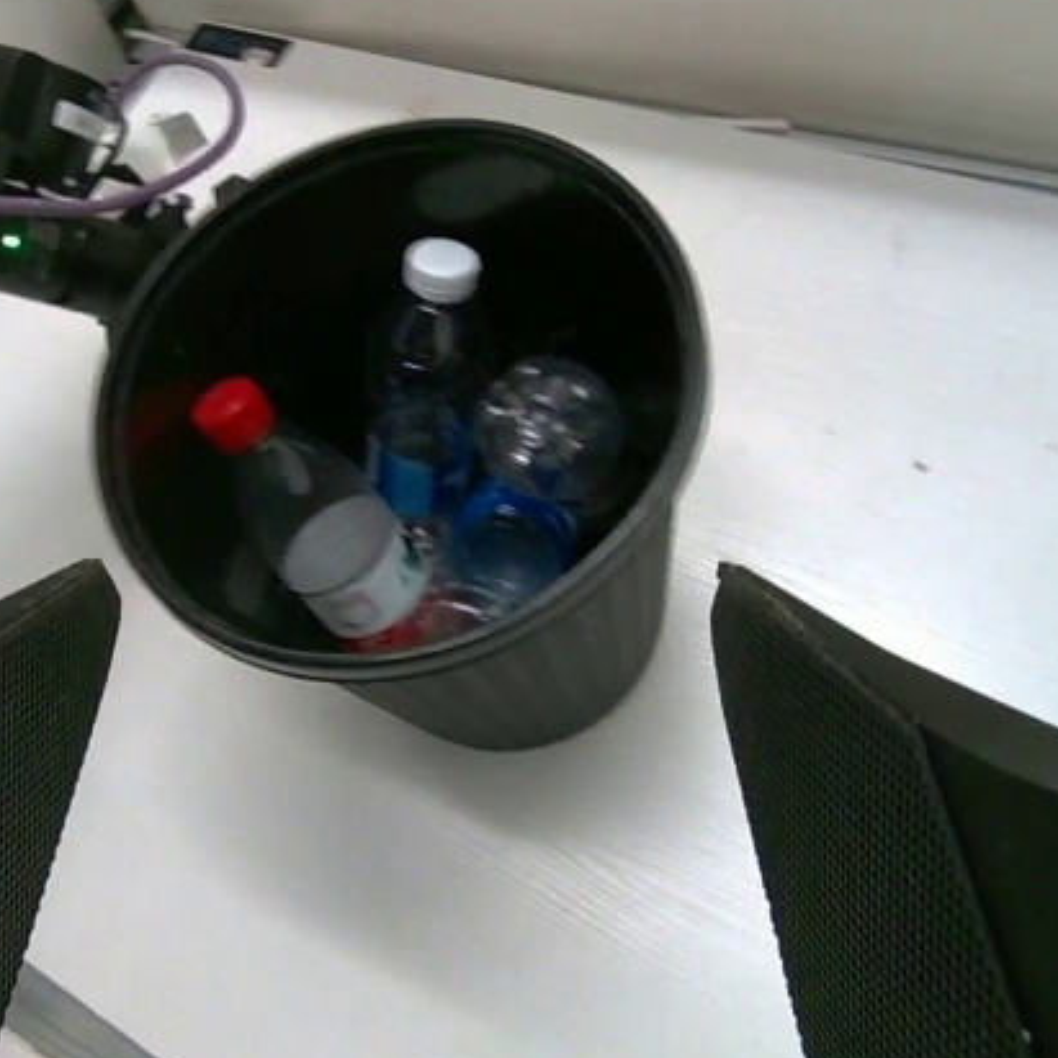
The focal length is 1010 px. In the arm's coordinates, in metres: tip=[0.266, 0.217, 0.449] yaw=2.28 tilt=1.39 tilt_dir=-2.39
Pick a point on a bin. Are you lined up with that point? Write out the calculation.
Bin: at (274, 289)
Going straight down, the gripper lands at: (643, 893)
Offset right in the image ≈ -0.133 m
Offset up in the image ≈ 0.241 m
Image right, in the arm's axes = (cos(yaw), sin(yaw)) = (cos(2.28), sin(2.28)) = (-0.651, 0.759)
Image up, in the arm's axes = (-sin(yaw), cos(yaw)) = (-0.759, -0.651)
Move = offset right * image right + offset up * image up = -0.133 * (-0.651, 0.759) + 0.241 * (-0.759, -0.651) = (-0.096, -0.258) m
Target = tip + move = (0.266, 0.217) + (-0.096, -0.258) = (0.170, -0.041) m
Distance to move = sqrt((-0.096)^2 + (-0.258)^2) = 0.275 m
Lined up (within 0.02 m)? 0.275 >= 0.02, so no
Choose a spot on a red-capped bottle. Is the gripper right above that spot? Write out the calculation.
Red-capped bottle: at (312, 513)
Going straight down, the gripper lands at: (643, 893)
Offset right in the image ≈ -0.132 m
Offset up in the image ≈ 0.156 m
Image right, in the arm's axes = (cos(yaw), sin(yaw)) = (cos(2.28), sin(2.28)) = (-0.651, 0.759)
Image up, in the arm's axes = (-sin(yaw), cos(yaw)) = (-0.759, -0.651)
Move = offset right * image right + offset up * image up = -0.132 * (-0.651, 0.759) + 0.156 * (-0.759, -0.651) = (-0.032, -0.202) m
Target = tip + move = (0.266, 0.217) + (-0.032, -0.202) = (0.234, 0.015) m
Distance to move = sqrt((-0.032)^2 + (-0.202)^2) = 0.205 m
Lined up (within 0.02 m)? 0.205 >= 0.02, so no
